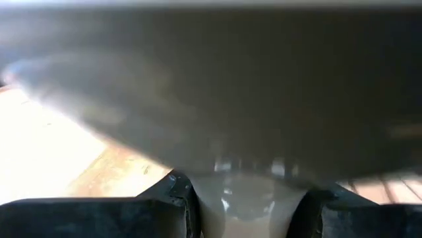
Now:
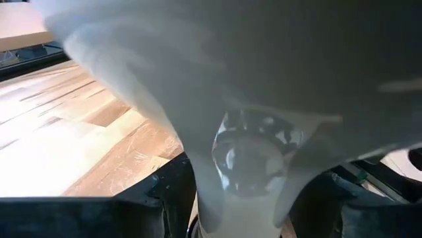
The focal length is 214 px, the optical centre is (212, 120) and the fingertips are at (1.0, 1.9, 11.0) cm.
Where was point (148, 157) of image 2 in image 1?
[138, 156]
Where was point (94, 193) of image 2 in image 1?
[87, 192]
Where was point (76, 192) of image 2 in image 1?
[70, 192]
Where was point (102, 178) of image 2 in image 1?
[94, 178]
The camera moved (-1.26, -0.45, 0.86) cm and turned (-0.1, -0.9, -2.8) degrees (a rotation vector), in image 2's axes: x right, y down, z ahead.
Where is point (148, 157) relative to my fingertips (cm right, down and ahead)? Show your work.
Same point in image 1: (138, 156)
Lens distortion: small
With the camera's turn undone = (138, 156) rotated by (0.1, 0.9, 2.8) degrees = (140, 152)
Disparity in x = 140 − 148 = -8 px, too small to triangulate
Depth by eye ≈ 26.6 cm
Right of the camera = (x − centre x) × depth ÷ focal length = (148 − 212) × 26.6 ÷ 214 = -8.0 cm
Down from the camera = (y − centre y) × depth ÷ focal length = (157 − 120) × 26.6 ÷ 214 = 4.6 cm
Offset = (right, down, depth) − fingertips = (-8.0, 4.6, 26.6) − (1.0, 1.9, 11.0) = (-9.0, 2.7, 15.6) cm
Is that point where the fingertips would close? no
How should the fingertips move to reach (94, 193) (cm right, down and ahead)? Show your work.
Same point in image 1: (87, 192)
Lens distortion: small
With the camera's turn undone = (87, 192) rotated by (0.1, 0.9, 2.8) degrees = (88, 185)
Disparity in y = 185 − 193 = -8 px, too small to triangulate
Depth by eye ≈ 21.5 cm
Right of the camera ≈ -12.0 cm
Down from the camera ≈ 7.4 cm
Offset = (right, down, depth) − fingertips = (-12.0, 7.4, 21.5) − (1.0, 1.9, 11.0) = (-13.0, 5.5, 10.5) cm
Is that point where the fingertips would close? no
